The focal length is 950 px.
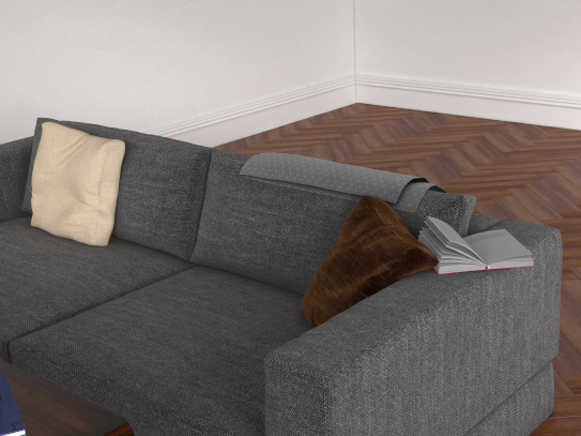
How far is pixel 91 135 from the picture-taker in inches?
153

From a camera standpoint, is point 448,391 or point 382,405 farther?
point 448,391

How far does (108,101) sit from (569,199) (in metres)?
2.88

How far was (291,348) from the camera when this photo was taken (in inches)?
90.2

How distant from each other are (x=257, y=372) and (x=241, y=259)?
763mm

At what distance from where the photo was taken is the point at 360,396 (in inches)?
89.8

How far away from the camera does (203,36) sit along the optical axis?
6575mm

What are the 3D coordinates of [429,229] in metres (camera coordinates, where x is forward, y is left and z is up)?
(2.88, -0.42, -0.03)

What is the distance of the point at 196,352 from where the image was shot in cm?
286

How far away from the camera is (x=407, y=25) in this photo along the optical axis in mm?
7564

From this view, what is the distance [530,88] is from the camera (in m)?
7.04

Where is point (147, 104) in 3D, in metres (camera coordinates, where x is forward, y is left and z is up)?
(6.28, 0.96, 0.76)

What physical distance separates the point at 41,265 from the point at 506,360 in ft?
5.81

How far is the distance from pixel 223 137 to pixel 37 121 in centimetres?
269

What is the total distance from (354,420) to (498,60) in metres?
5.32

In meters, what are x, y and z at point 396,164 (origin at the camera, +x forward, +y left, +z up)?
(6.18, -0.69, 0.35)

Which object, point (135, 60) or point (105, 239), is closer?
point (105, 239)

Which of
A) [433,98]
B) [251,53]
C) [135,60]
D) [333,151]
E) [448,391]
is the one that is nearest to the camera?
[448,391]

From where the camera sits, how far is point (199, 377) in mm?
2721

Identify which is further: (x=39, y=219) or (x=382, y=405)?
(x=39, y=219)

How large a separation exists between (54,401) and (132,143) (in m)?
2.10

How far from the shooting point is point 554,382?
3.42m

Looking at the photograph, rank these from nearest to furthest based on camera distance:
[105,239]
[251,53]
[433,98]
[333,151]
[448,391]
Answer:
[448,391]
[105,239]
[333,151]
[251,53]
[433,98]
